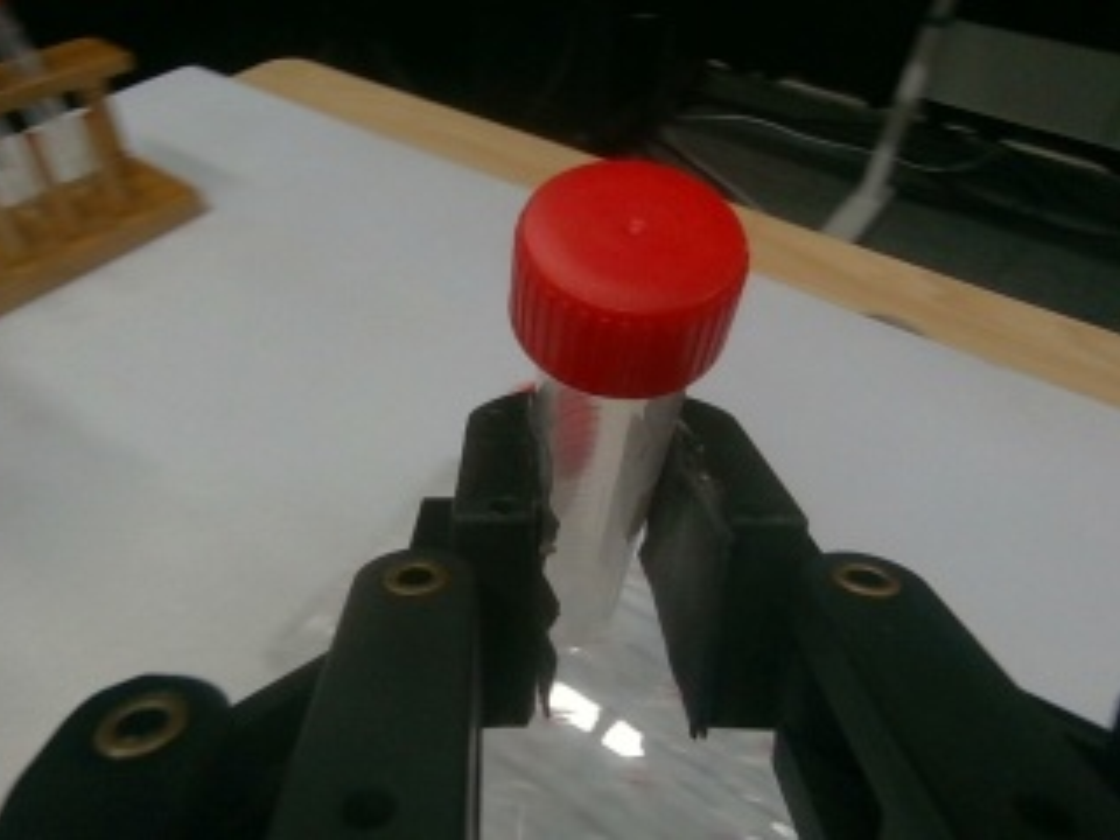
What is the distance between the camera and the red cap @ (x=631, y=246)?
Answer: Around 5 cm.
